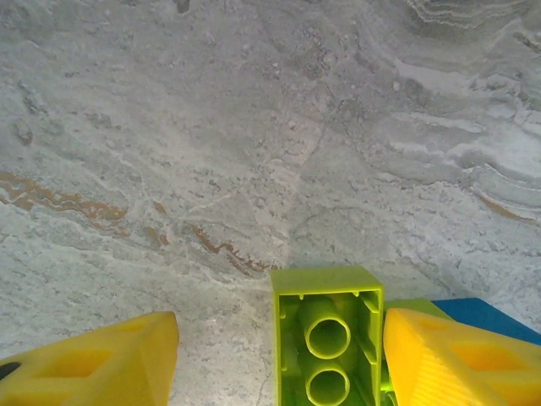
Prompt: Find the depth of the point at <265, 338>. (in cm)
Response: 11.8 centimetres.

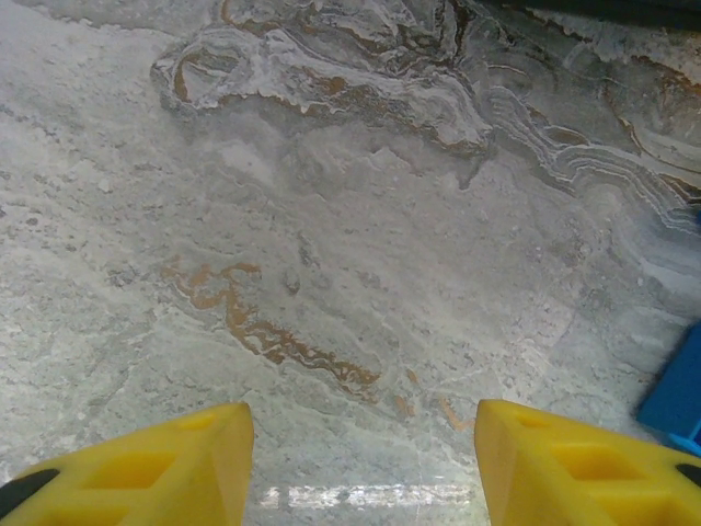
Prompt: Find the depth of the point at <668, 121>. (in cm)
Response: 15.4 centimetres.

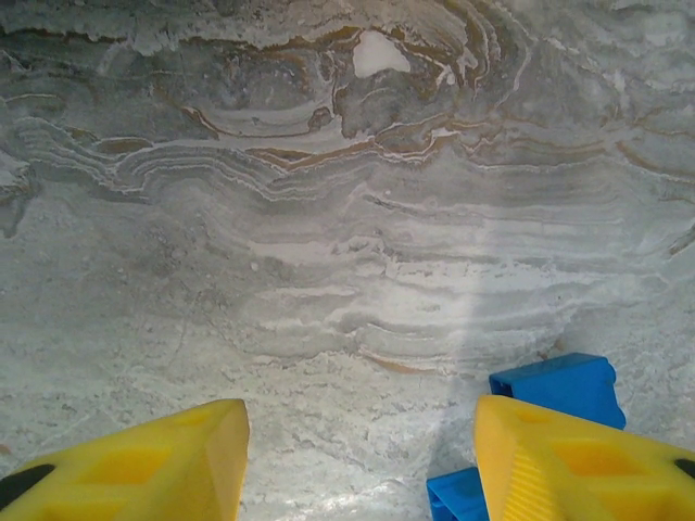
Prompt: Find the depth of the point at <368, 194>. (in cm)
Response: 15.1 centimetres.

